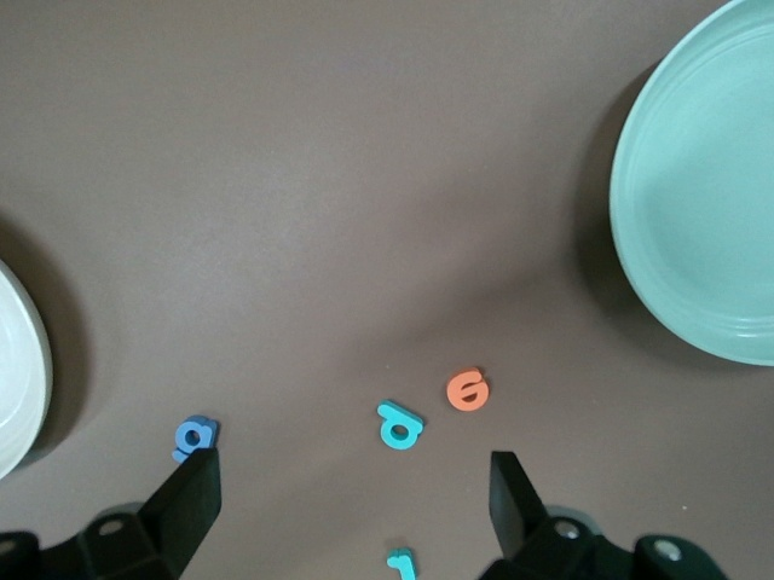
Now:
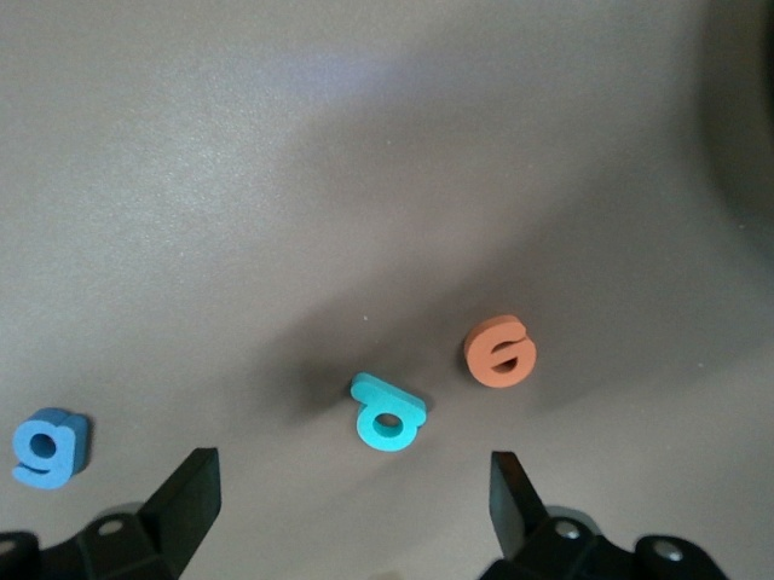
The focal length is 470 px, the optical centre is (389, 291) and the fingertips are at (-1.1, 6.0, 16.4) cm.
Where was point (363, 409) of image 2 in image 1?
[384, 422]
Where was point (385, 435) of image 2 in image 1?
[397, 439]
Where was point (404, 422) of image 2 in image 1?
[409, 431]
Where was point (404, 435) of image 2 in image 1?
[409, 439]
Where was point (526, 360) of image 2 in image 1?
[482, 395]
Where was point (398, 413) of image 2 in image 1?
[406, 425]
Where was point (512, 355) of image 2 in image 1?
[474, 391]
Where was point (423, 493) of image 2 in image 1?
[422, 479]
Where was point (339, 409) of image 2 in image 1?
[369, 421]
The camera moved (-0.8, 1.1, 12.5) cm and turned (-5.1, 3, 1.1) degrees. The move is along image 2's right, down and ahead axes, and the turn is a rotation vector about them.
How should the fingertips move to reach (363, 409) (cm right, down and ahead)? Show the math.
Match in image 1: (384, 422)
Lens distortion: small
With the camera's turn undone = (384, 422) rotated by (5.1, -3, -1.1) degrees = (362, 378)
Parallax in y = 378 - 409 = -31 px
Pixels from centre = 378 - 291 = 87 px
Depth = (focal length · move down - pixels from centre · move ahead) / parallax = (470 · 1.1 - 87 · 12.5) / (-31) = (517 - 1087.5) / (-31) = -570.5 / (-31) = 18.4 cm
Right of the camera = (x - centre x) · depth / focal length = (363 - 389) · 18.4 / 470 = -1.0 cm
Down from the camera = (y - centre y) · depth / focal length = (409 - 291) · 18.4 / 470 = 4.6 cm
Offset = (right, down, depth) - fingertips = (-1.0, 4.6, 18.4) - (-1.1, 6.0, 16.4) = (0.1, -1.4, 2.0) cm
Would closing now pinch that exact spot? no
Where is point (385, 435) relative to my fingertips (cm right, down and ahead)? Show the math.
Match in image 1: (397, 439)
Lens distortion: small
With the camera's turn undone = (397, 439) rotated by (5.1, -3, -1.1) degrees = (375, 394)
Parallax in y = 394 - 435 = -41 px
Pixels from centre = 394 - 291 = 103 px
Depth = (focal length · move down - pixels from centre · move ahead) / parallax = (470 · 1.1 - 103 · 12.5) / (-41) = (517 - 1287.5) / (-41) = -770.5 / (-41) = 18.8 cm
Right of the camera = (x - centre x) · depth / focal length = (385 - 389) · 18.8 / 470 = -0.2 cm
Down from the camera = (y - centre y) · depth / focal length = (435 - 291) · 18.8 / 470 = 5.8 cm
Offset = (right, down, depth) - fingertips = (-0.2, 5.8, 18.8) - (-1.1, 6.0, 16.4) = (0.9, -0.2, 2.4) cm
Would closing now pinch that exact spot? no
